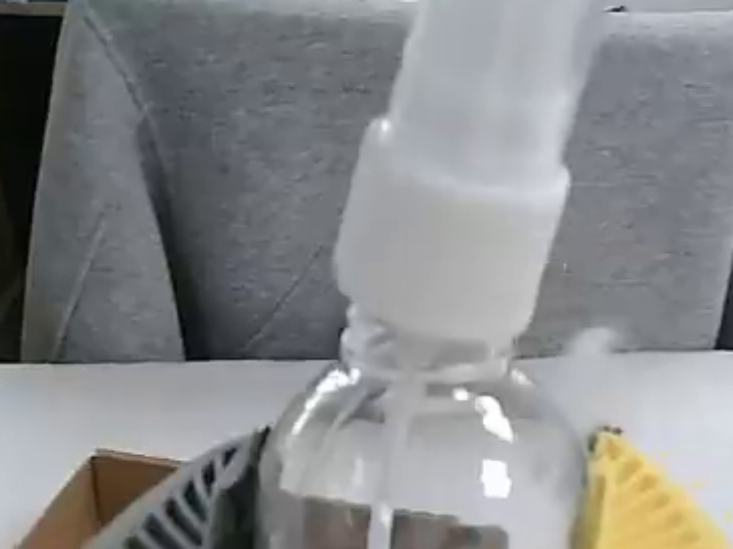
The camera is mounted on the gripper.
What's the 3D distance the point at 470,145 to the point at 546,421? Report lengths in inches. 1.5 inches.
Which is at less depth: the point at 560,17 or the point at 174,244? The point at 560,17.
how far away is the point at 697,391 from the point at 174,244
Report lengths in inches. 13.3 inches.
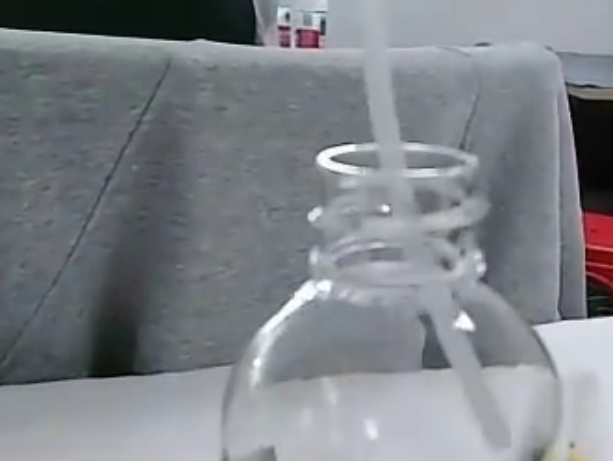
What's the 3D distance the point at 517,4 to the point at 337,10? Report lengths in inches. 20.7 inches.
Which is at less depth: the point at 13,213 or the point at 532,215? The point at 13,213.
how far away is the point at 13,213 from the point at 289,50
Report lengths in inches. 6.9 inches.
